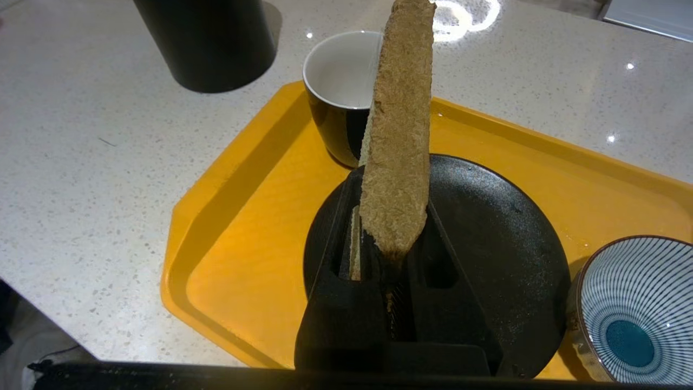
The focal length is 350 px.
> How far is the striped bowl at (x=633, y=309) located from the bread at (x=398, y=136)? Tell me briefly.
The striped bowl at (x=633, y=309) and the bread at (x=398, y=136) are 26.2 cm apart.
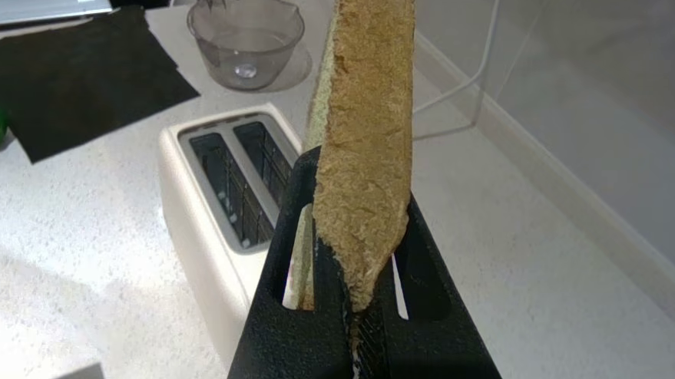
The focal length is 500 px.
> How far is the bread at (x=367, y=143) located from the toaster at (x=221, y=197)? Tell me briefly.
The bread at (x=367, y=143) and the toaster at (x=221, y=197) are 32.2 cm apart.
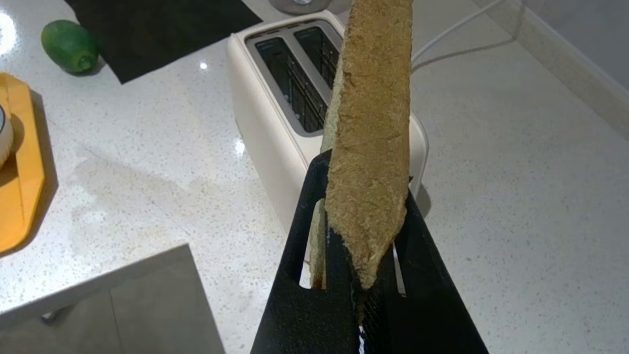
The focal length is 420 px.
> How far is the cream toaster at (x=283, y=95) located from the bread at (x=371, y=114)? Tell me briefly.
The cream toaster at (x=283, y=95) and the bread at (x=371, y=114) are 29.4 cm apart.
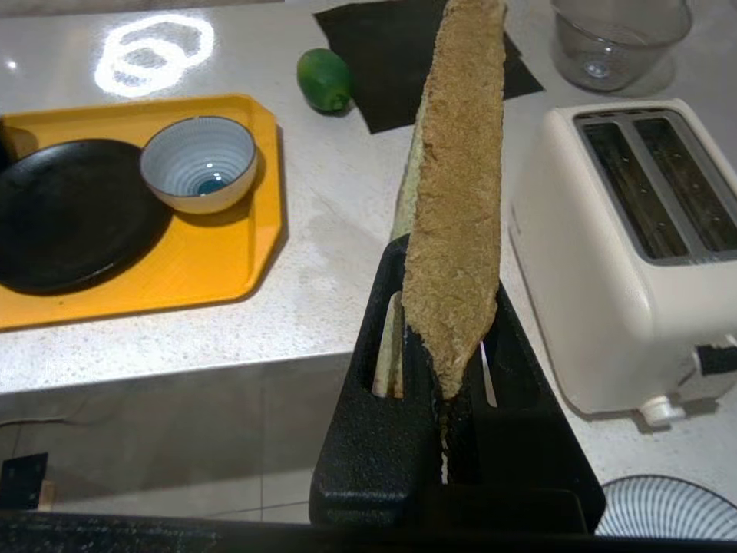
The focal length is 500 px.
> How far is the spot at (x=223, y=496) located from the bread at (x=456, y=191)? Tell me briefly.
The spot at (x=223, y=496) and the bread at (x=456, y=191) are 125.7 cm apart.
